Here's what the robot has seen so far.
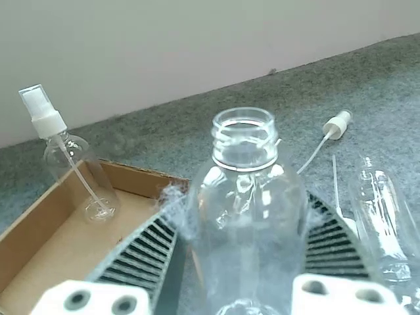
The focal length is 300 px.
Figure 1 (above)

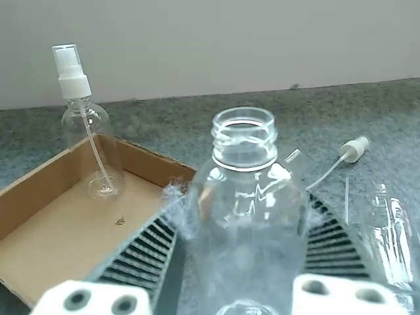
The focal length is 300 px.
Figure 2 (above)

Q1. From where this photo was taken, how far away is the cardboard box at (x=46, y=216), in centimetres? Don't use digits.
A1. Twenty-eight centimetres.

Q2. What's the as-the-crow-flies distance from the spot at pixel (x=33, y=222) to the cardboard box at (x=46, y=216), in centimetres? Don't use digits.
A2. One centimetre.

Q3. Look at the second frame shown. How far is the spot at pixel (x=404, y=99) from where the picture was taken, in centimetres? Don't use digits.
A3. Forty-six centimetres.

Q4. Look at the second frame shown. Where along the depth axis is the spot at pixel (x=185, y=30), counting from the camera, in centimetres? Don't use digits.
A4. Forty-one centimetres.

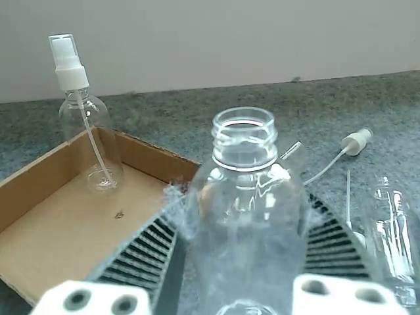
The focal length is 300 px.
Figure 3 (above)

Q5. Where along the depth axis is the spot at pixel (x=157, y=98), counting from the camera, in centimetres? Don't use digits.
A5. Forty-five centimetres.

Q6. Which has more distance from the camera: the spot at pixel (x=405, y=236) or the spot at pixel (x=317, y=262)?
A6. The spot at pixel (x=405, y=236).

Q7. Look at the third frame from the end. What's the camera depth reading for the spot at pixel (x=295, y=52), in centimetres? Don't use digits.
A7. Forty-eight centimetres.

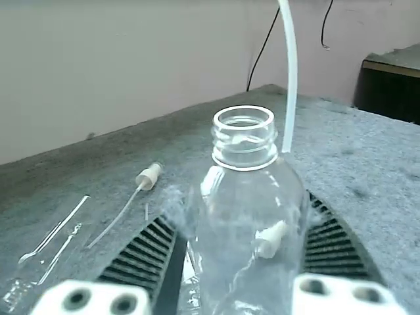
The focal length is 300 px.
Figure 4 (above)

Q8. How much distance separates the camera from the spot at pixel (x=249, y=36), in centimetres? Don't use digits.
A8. Sixty-six centimetres.

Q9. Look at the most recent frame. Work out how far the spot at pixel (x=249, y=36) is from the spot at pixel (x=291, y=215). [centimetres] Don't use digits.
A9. Sixty-three centimetres.

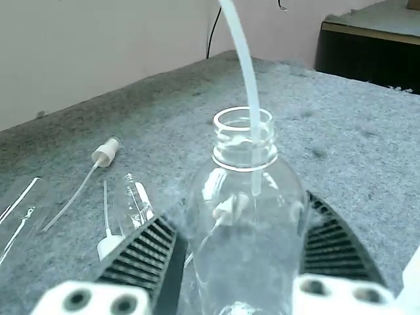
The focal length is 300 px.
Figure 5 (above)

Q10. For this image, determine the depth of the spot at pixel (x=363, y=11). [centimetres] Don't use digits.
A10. One hundred twenty-seven centimetres.

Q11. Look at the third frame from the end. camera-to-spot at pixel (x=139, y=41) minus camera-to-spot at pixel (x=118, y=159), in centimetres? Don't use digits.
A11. Twelve centimetres.

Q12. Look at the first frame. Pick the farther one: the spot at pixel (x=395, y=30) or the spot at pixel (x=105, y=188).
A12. The spot at pixel (x=395, y=30).

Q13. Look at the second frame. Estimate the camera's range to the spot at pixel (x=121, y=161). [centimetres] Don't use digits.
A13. Thirty-three centimetres.

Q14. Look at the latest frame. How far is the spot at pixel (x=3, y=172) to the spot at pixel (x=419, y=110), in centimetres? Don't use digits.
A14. Fifty-nine centimetres.

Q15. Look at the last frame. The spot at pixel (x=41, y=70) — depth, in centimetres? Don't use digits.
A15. Forty-four centimetres.

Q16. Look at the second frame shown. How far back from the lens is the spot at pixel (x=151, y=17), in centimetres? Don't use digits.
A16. Forty centimetres.

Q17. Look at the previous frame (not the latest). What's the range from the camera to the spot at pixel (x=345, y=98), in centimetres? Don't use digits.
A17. One hundred twelve centimetres.

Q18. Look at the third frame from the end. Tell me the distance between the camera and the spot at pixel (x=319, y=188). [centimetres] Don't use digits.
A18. Thirty-one centimetres.

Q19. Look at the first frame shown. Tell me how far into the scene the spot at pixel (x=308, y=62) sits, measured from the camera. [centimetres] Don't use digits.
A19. Fifty centimetres.

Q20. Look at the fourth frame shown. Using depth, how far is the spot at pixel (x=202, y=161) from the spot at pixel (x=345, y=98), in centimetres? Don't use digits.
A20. Eighty-nine centimetres.

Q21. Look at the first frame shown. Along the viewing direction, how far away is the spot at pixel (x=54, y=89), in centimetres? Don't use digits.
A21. Forty-two centimetres.

